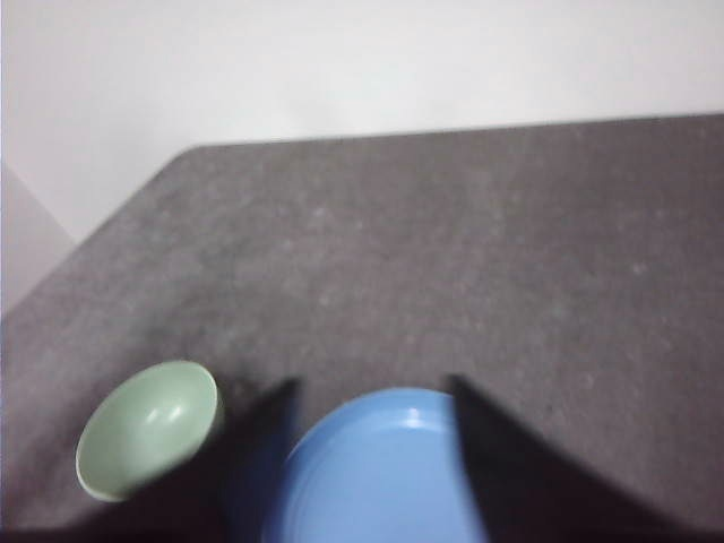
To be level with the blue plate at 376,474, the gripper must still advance 0.226 meters.
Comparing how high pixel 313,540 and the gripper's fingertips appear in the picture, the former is lower.
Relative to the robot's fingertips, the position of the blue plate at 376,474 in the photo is lower.
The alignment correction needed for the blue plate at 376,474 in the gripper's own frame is 0.004 meters to the right and 0.237 meters down.
